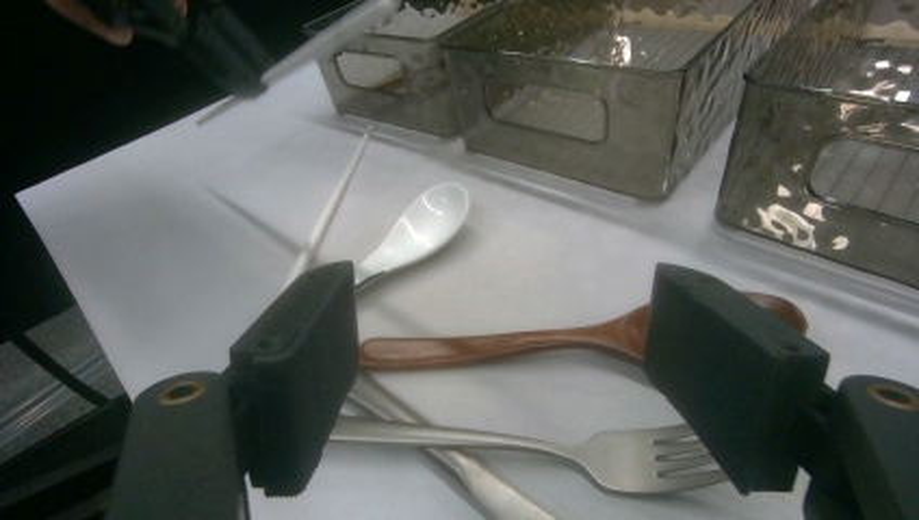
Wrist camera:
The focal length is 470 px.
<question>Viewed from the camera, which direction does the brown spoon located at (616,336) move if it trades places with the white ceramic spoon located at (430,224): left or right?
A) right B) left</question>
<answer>B</answer>
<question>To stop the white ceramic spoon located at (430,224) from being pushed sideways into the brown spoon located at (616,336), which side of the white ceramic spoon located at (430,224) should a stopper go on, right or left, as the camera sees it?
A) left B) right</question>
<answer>B</answer>
